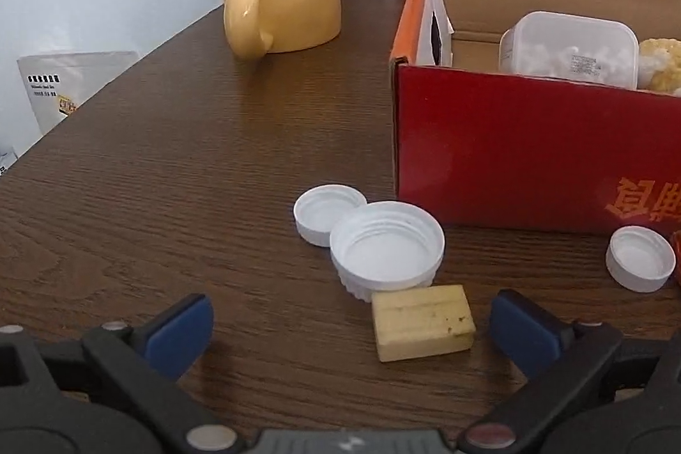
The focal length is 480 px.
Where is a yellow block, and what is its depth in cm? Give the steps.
Position in the image: (421, 320)
Edge pixels: (374, 328), (470, 315)
Apparent size = √((470 - 374)² + (328 - 315)²) = 97 px
True size ≈ 3.1 cm
Depth = focal length × true size / apparent size = 480 × 3.1 / 97 = 15.3 cm
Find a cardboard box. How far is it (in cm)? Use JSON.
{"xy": [489, 148], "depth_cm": 16.4}
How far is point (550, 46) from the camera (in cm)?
20.3
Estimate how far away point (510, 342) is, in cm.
12.3
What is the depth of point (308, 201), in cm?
19.6
